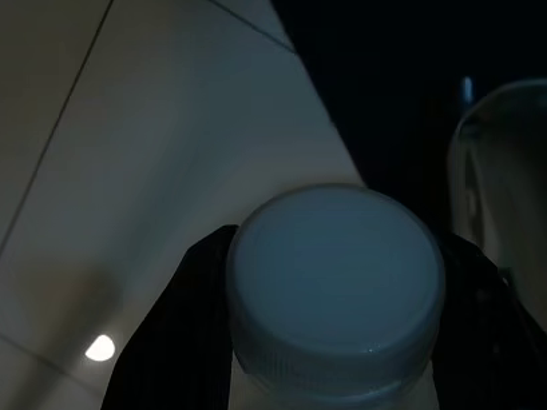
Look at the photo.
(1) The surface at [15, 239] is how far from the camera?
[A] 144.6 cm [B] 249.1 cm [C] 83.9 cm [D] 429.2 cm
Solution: [C] 83.9 cm
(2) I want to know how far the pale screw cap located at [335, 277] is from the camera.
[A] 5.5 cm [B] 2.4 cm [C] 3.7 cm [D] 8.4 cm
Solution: [D] 8.4 cm
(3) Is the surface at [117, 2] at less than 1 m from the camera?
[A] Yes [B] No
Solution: [A] Yes
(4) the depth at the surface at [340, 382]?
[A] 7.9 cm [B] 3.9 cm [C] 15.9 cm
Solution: [A] 7.9 cm
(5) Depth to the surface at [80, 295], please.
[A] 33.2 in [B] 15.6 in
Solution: [A] 33.2 in
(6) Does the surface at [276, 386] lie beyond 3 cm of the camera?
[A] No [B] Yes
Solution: [B] Yes
